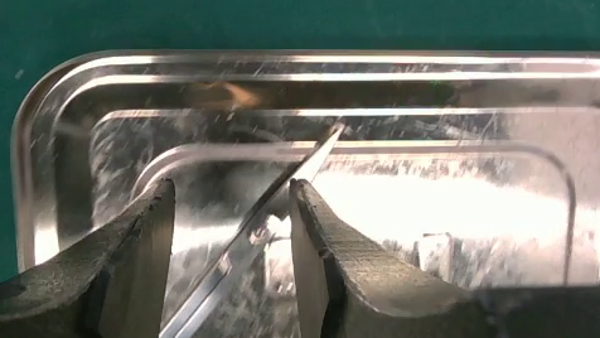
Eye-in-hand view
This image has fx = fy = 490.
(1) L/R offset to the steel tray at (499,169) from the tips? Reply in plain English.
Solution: I need to move sideways to line up with the steel tray, and the move is 3.9 inches right.
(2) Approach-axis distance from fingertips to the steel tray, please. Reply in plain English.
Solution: Looking down the gripper's axis, the fingertips are behind the steel tray by 0.9 inches.
